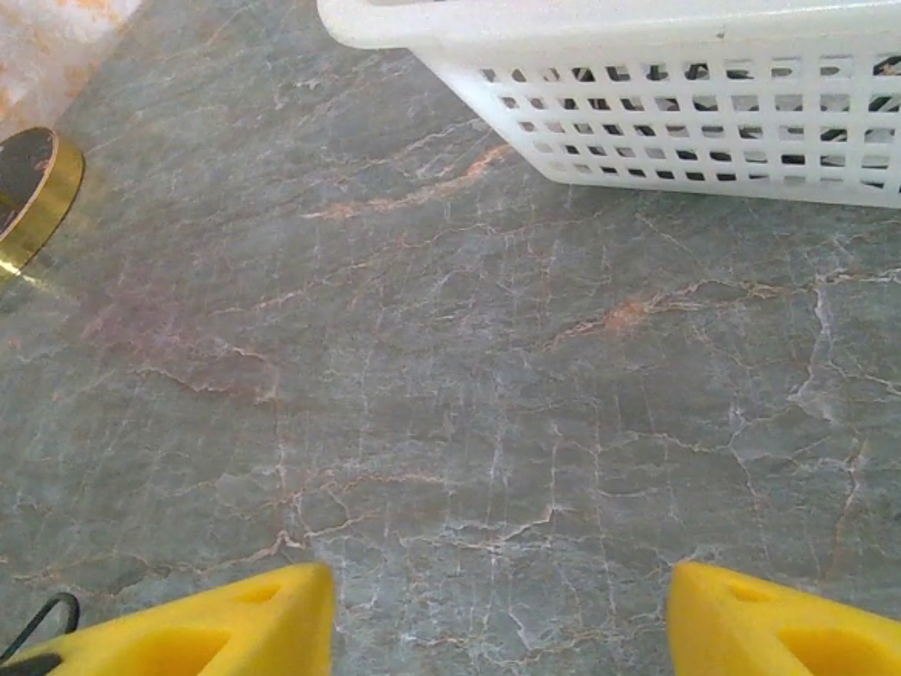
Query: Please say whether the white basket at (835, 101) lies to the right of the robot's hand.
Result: Yes
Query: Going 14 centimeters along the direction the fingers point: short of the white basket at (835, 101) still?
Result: No
